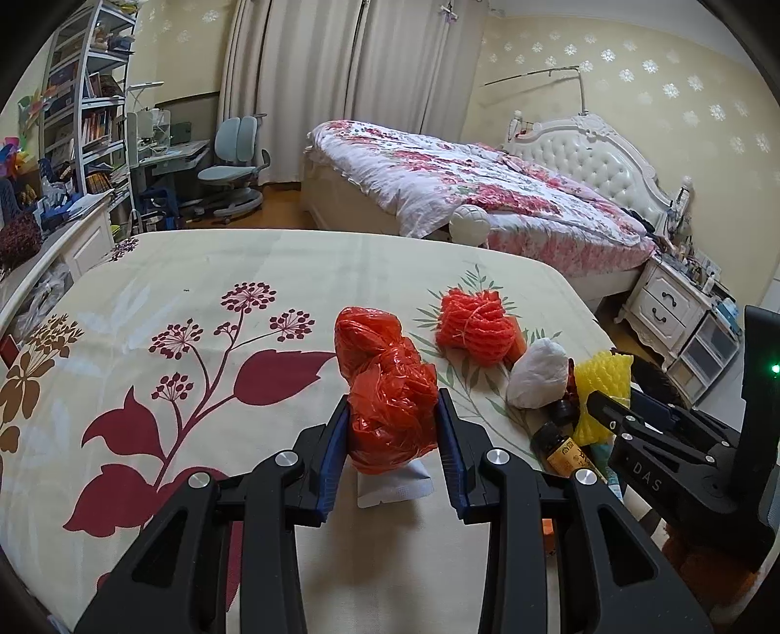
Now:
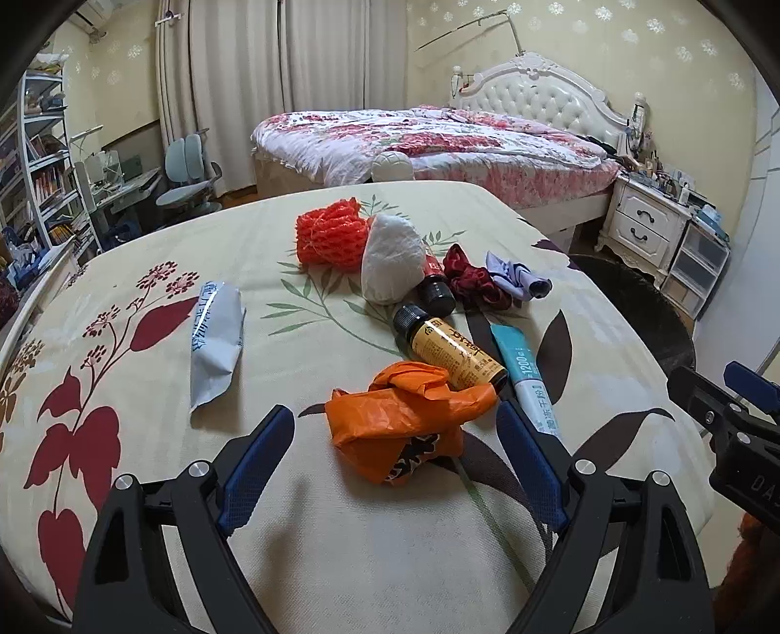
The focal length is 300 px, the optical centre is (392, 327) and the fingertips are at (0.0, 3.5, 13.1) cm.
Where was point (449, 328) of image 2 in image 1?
[577, 448]
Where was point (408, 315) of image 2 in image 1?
[551, 434]
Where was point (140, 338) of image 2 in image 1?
[247, 386]
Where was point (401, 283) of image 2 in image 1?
[546, 400]
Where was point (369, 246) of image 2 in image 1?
[531, 363]
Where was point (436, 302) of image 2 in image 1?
[563, 419]
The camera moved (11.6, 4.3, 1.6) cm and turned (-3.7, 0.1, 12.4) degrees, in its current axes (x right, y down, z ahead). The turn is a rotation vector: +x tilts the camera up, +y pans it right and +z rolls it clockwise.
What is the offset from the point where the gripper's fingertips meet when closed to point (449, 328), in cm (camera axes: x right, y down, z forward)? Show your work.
In image 1: (577, 448)
Lens distortion: too large to triangulate
Depth ≈ 15.7 cm
Right of the camera = (x − centre x) × depth / focal length = (449 − 392) × 15.7 / 300 = 3.0 cm
Down from the camera = (y − centre y) × depth / focal length = (328 − 327) × 15.7 / 300 = 0.1 cm
Offset = (right, down, depth) − fingertips = (3.0, 0.1, 15.7) − (0.0, 3.5, 13.1) = (3.0, -3.4, 2.6) cm
Would the fingertips close on that exact spot? no
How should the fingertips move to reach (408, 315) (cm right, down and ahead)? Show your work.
In image 1: (551, 434)
Lens distortion: too large to triangulate
Depth ≈ 16.8 cm
Right of the camera = (x − centre x) × depth / focal length = (408 − 392) × 16.8 / 300 = 0.9 cm
Down from the camera = (y − centre y) × depth / focal length = (315 − 327) × 16.8 / 300 = -0.7 cm
Offset = (right, down, depth) − fingertips = (0.9, -0.7, 16.8) − (0.0, 3.5, 13.1) = (0.9, -4.2, 3.7) cm
Would the fingertips close on that exact spot? no
